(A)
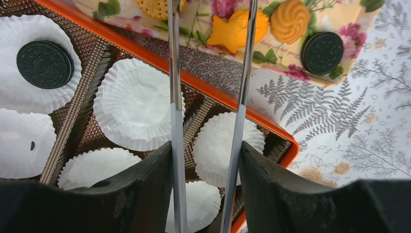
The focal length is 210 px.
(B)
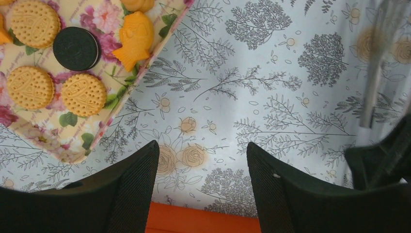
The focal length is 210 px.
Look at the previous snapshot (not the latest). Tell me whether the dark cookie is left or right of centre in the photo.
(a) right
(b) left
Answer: a
